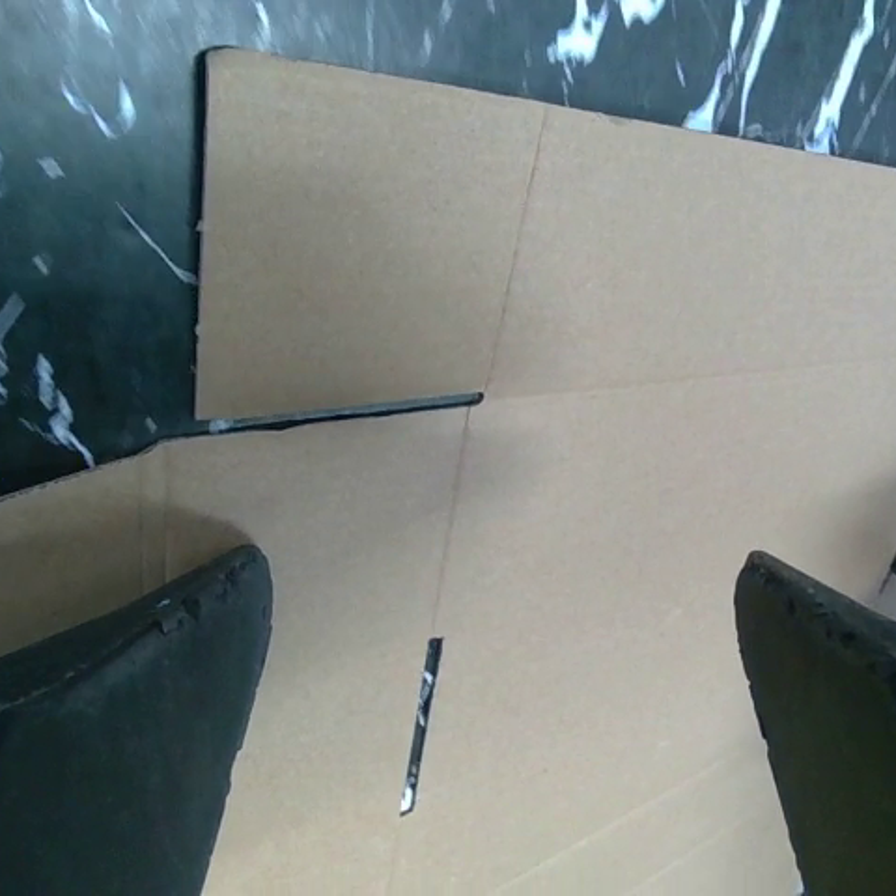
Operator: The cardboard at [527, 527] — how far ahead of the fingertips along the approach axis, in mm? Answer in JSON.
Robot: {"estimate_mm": 29}
